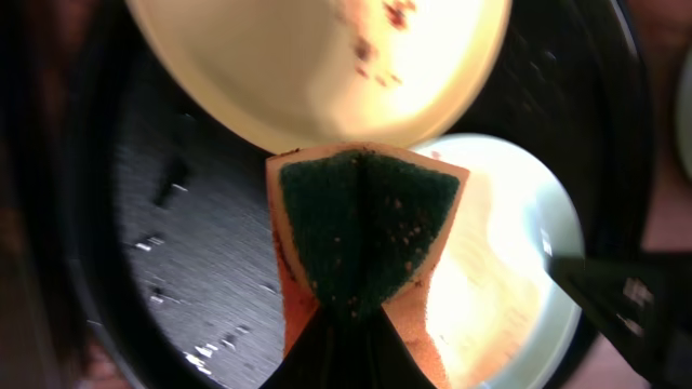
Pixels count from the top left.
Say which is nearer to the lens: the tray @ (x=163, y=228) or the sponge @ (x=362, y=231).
sponge

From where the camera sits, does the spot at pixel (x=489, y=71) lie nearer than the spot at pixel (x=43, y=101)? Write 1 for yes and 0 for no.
0

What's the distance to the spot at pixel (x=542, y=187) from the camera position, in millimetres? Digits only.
227

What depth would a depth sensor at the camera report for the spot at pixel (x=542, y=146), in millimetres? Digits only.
240

